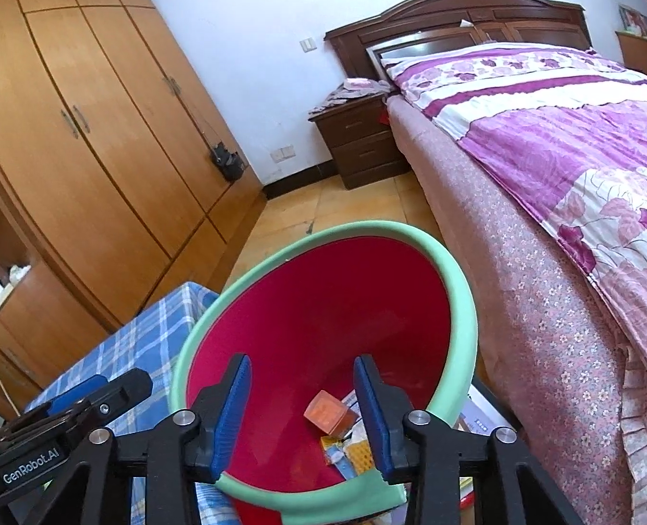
Estimate how far from the lens the red bin at pixel 451,268 is. (Unit: centimeters)
17.5
Calculate the distance from the spot at pixel 265,359 to the red bin at pixel 451,268. (Unit: centimeters)
23.2
For this image, is the spot at pixel 139,269 less than 200 centimeters away from the camera?
Yes.
What is the distance between the camera and the spot at pixel 265,359, in centimeters?
32.0
Depth to the spot at pixel 344,124, please. (Unit: centimeters)
156.8
Give the depth of the spot at pixel 515,297 relative to the camera. (Unit: centimeters)
31.9
When you look at this photo, can you tell me which of the two, the spot at pixel 124,173 or the spot at pixel 393,99, is positioned farther away from the camera that took it?
spot at pixel 393,99
